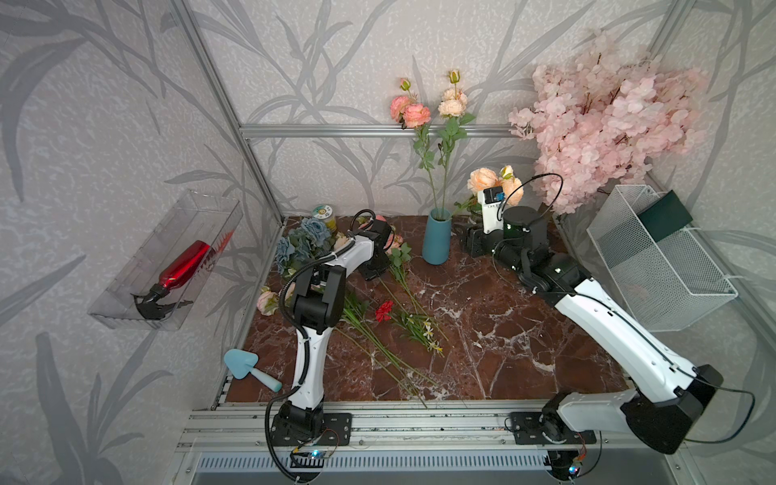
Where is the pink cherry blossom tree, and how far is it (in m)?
(596, 117), 0.742 m
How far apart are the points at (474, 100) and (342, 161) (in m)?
0.49
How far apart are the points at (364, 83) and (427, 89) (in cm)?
18.7
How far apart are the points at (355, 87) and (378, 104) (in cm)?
8.5
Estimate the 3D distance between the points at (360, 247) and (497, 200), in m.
0.34
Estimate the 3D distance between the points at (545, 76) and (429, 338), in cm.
78.0
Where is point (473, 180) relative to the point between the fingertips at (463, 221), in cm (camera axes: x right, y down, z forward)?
3.1, -10.8, 3.8
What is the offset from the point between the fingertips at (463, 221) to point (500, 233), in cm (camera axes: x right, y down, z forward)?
5.3, 3.1, -11.0
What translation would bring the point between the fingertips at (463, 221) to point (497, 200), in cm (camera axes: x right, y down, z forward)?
4.4, -3.3, -12.2
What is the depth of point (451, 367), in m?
0.85
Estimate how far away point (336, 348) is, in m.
0.89
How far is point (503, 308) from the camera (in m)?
0.97
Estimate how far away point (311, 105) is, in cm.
91.6
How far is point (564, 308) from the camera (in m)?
0.48
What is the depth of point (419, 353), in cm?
87.9
